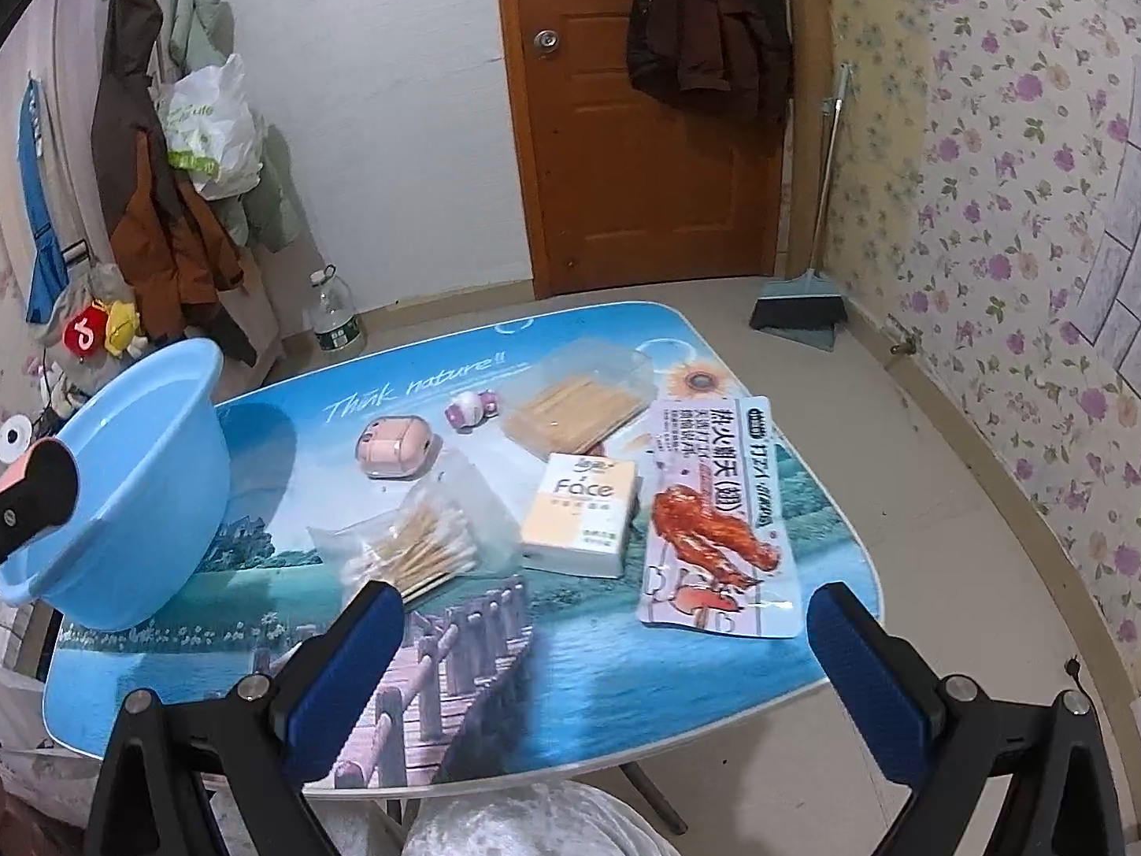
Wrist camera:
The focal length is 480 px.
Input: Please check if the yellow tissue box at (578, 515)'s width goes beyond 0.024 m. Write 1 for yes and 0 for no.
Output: 1
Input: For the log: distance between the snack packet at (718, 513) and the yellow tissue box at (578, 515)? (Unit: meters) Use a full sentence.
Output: The distance separating the snack packet at (718, 513) and the yellow tissue box at (578, 515) is roughly 0.072 m.
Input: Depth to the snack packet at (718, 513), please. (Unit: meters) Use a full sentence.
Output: The snack packet at (718, 513) appears at a camera distance of 0.239 m.
